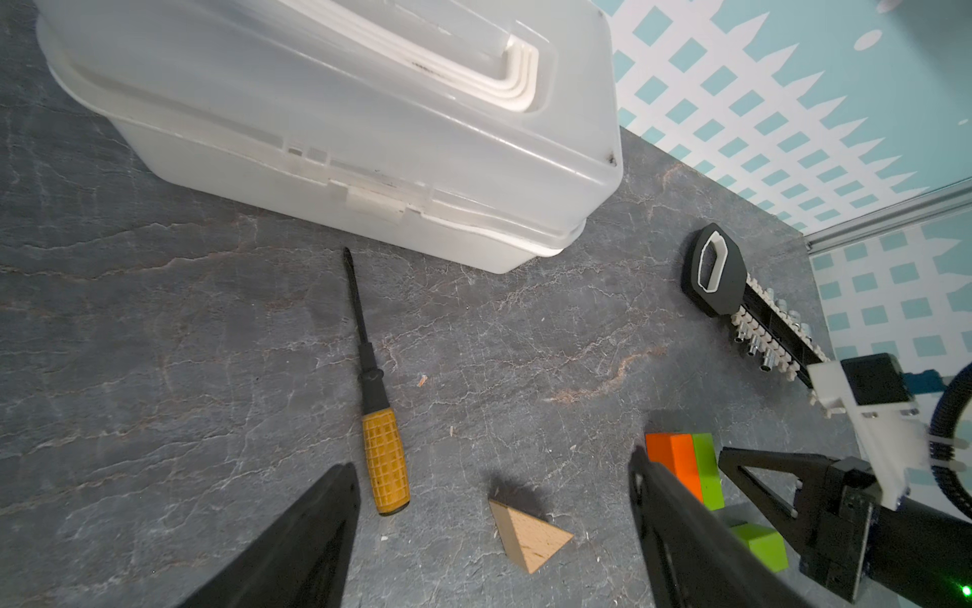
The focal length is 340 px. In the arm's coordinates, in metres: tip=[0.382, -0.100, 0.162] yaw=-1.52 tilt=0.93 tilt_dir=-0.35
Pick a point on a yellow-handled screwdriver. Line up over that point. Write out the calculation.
Yellow-handled screwdriver: pixel (383, 458)
Going straight down, the gripper lands at: (389, 459)
Gap right in the image ≈ -0.003 m
Gap up in the image ≈ 0.001 m
Image right, in the arm's axes = (cos(yaw), sin(yaw)) = (cos(-1.52), sin(-1.52)) = (0.051, -0.999)
Image up, in the arm's axes = (-sin(yaw), cos(yaw)) = (0.999, 0.051)
Move = gap right × image right + gap up × image up = -0.003 × (0.051, -0.999) + 0.001 × (0.999, 0.051) = (0.001, 0.003) m
New position = tip + move = (0.382, -0.100) + (0.001, 0.003) = (0.383, -0.097) m
Length of the move = √(0.001² + 0.003²) = 0.003 m
Lined up before the move (within 0.02 m)? 0.003 < 0.02, so yes
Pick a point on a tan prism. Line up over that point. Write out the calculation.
Tan prism: pixel (531, 535)
Going straight down, the gripper lands at: (389, 459)
Gap right in the image ≈ 0.095 m
Gap up in the image ≈ -0.044 m
Image right, in the arm's axes = (cos(yaw), sin(yaw)) = (cos(-1.52), sin(-1.52)) = (0.051, -0.999)
Image up, in the arm's axes = (-sin(yaw), cos(yaw)) = (0.999, 0.051)
Move = gap right × image right + gap up × image up = 0.095 × (0.051, -0.999) + (-0.044) × (0.999, 0.051) = (-0.039, -0.097) m
New position = tip + move = (0.382, -0.100) + (-0.039, -0.097) = (0.343, -0.197) m
Length of the move = √((-0.039)² + (-0.097)²) = 0.105 m
Lined up before the move (within 0.02 m)? 0.105 ≥ 0.02, so no
